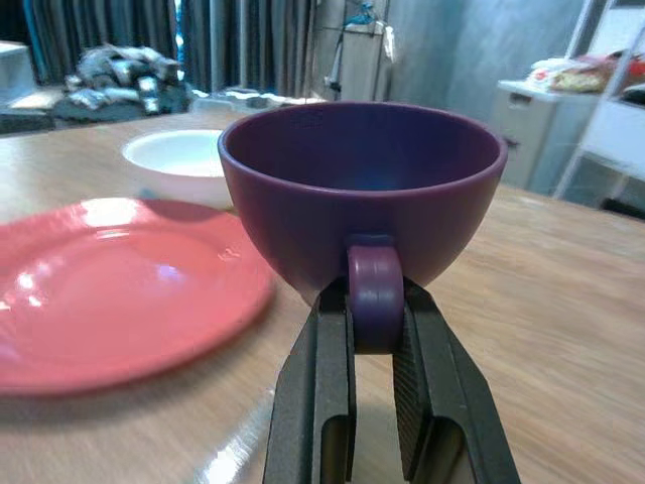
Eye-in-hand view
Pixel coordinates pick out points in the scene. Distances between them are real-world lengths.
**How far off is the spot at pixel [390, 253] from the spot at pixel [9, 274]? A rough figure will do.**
Somewhere around 28 centimeters.

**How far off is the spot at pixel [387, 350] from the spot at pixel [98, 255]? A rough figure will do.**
Somewhere around 27 centimeters.

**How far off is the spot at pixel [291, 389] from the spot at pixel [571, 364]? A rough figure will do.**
Somewhere around 25 centimeters.

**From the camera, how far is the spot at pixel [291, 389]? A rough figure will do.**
Close to 7 centimeters.

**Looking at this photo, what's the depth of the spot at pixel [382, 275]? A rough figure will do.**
Close to 9 centimeters.

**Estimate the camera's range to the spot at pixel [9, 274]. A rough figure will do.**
26 centimeters, roughly.

